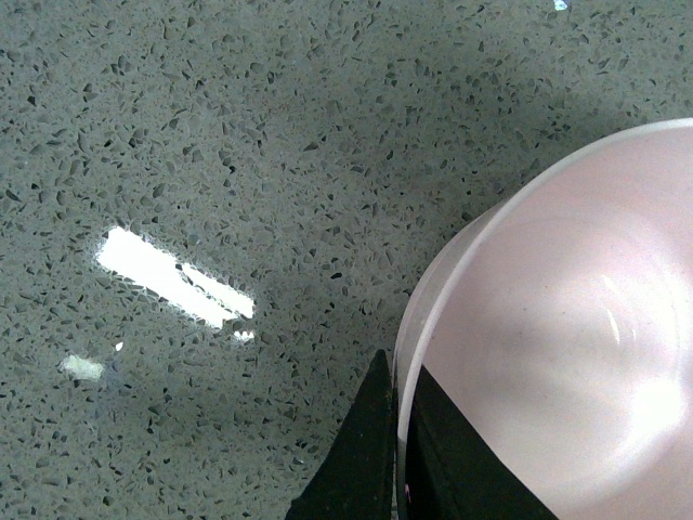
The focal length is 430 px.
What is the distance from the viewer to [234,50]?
11.5 centimetres

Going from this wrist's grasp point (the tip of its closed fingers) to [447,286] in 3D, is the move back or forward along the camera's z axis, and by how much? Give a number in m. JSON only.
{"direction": "back", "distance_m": 0.022}

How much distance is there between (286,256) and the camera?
12.1 cm

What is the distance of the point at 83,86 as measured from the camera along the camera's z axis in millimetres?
112

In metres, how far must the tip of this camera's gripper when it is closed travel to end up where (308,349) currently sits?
0.029

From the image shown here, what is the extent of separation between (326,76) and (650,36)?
9.8 centimetres

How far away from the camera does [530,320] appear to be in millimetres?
128

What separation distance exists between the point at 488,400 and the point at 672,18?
0.126m

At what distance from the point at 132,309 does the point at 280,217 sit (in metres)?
0.048

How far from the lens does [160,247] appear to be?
11.7 centimetres

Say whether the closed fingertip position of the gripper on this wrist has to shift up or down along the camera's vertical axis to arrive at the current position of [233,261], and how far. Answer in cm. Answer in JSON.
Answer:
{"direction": "up", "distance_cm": 2.3}

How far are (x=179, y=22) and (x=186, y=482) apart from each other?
127mm

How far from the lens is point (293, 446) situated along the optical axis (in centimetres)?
12.4

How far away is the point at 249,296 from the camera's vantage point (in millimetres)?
120

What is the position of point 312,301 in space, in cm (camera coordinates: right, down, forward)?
(-1.0, 1.0, 12.2)

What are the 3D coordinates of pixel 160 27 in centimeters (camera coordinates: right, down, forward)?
(-4.9, -6.3, 11.3)

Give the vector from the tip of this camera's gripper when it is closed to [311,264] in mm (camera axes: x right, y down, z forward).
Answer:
(-18, -23, 21)

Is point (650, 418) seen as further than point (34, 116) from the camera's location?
Yes

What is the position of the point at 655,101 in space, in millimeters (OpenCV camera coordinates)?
(93, -49, 129)

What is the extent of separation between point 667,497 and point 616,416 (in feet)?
0.080

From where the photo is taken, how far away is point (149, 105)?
114 mm

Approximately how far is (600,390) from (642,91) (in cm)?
9.1

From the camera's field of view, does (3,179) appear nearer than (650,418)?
Yes

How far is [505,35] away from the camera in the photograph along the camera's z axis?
12.3cm
